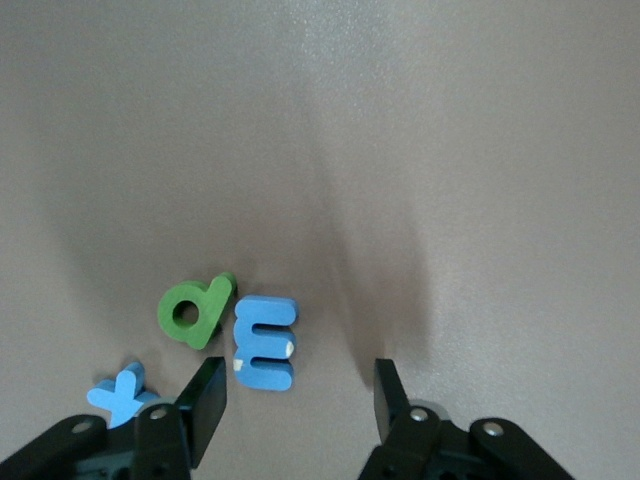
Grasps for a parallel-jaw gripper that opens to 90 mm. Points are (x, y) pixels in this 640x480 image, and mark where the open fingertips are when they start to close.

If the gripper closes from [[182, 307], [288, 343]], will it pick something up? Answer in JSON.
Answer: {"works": false, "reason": "too_narrow"}

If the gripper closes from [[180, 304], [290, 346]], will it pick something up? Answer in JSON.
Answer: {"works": false, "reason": "too_narrow"}

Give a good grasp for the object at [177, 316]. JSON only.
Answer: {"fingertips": [[214, 414], [263, 230]]}

